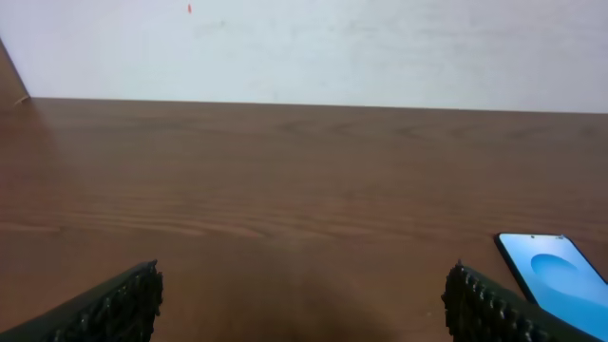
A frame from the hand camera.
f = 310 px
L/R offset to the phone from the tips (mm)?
right: 233 millimetres
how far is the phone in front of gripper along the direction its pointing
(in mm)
around 133 millimetres
